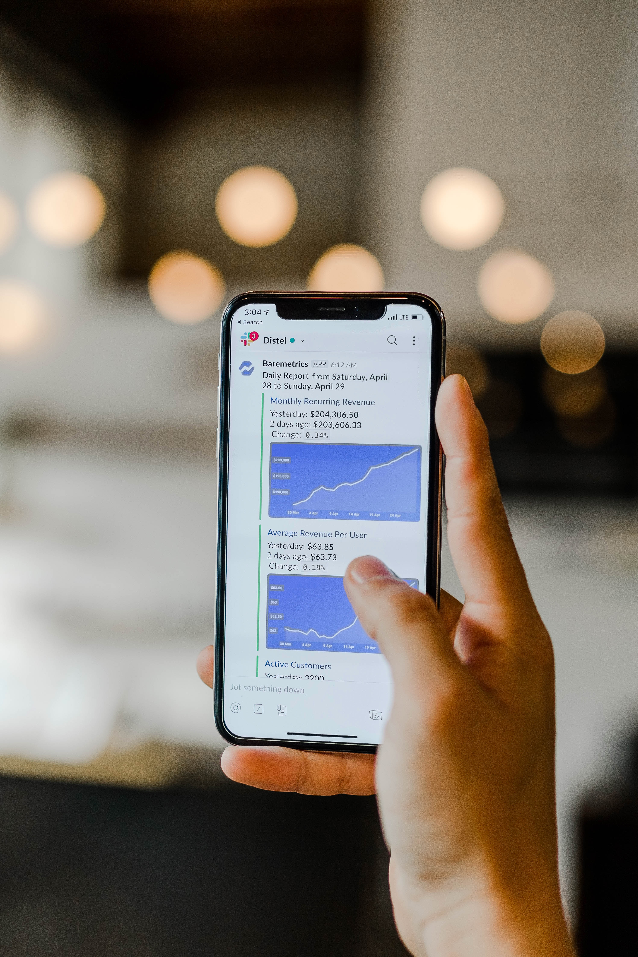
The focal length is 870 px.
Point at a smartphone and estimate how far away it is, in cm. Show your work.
Pixel: (321, 506)
Endpoints: (291, 744), (344, 296)
Size in the image = √((344 − 291)² + (744 − 296)²) = 451 px
Actual size ≈ 14.3 cm
Depth = focal length × actual size / size in the image = 870 × 14.3 / 451 = 27.6 cm
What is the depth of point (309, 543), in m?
0.276
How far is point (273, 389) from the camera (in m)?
0.277
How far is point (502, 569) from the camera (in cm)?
24.2
